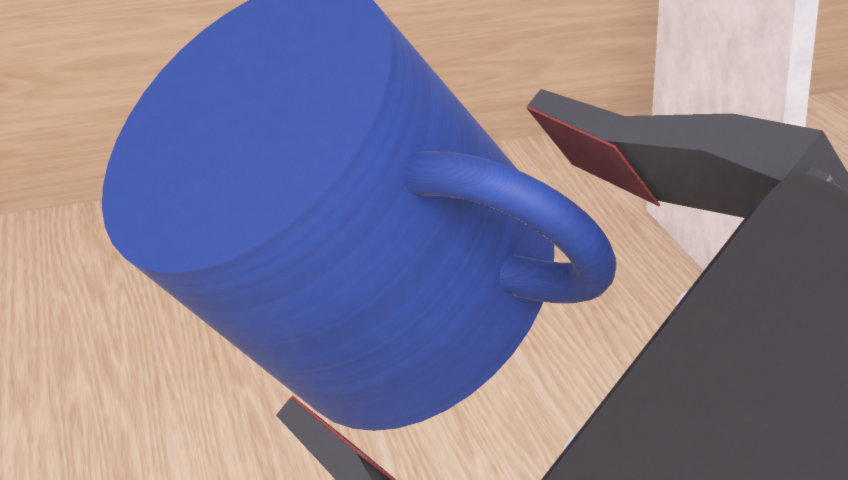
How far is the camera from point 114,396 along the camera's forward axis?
2.343 metres

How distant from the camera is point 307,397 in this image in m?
0.384

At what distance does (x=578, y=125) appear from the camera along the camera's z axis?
333 millimetres

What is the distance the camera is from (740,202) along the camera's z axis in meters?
0.319

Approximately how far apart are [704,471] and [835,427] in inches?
0.89

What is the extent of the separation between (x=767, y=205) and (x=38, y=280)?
2.560 m

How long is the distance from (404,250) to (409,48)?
48 millimetres

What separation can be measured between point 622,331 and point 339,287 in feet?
7.276

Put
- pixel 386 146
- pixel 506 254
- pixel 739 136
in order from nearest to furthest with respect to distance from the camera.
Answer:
1. pixel 739 136
2. pixel 386 146
3. pixel 506 254

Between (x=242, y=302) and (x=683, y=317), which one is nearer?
(x=683, y=317)

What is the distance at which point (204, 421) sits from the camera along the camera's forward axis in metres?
2.275

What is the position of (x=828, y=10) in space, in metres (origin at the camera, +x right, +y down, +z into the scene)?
(0.949, -0.538, 3.506)

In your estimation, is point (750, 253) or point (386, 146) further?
point (386, 146)

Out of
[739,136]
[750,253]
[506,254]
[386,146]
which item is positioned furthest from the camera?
[506,254]

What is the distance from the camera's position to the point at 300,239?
327 millimetres

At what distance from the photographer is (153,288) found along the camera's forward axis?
2.681 m

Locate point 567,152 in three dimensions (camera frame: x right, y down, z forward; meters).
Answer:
(0.034, -0.021, 0.354)

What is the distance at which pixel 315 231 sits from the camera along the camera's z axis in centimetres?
32.7

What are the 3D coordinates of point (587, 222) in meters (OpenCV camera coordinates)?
(0.036, -0.004, 0.329)

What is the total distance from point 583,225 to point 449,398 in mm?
70

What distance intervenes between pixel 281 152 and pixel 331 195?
0.021 meters

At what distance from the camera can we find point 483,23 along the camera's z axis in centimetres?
319.6

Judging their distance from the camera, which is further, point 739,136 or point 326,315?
point 326,315
